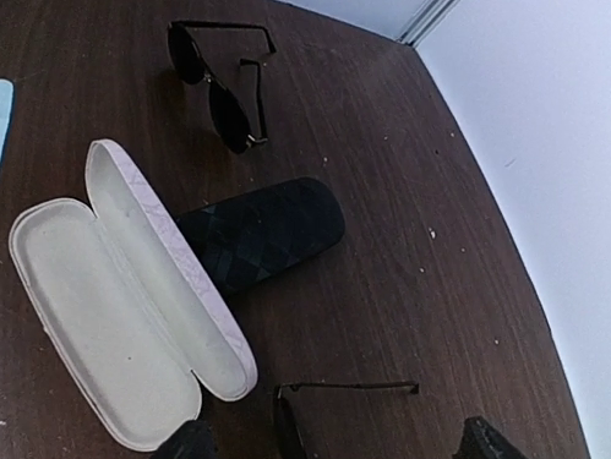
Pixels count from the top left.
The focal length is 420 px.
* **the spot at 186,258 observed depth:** 19.2 centimeters
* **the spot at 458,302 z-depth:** 40.2 centimeters
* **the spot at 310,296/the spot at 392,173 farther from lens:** the spot at 392,173
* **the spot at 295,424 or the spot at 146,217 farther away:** the spot at 295,424
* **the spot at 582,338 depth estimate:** 45.6 centimeters
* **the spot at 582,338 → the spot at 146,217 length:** 54.0 centimeters
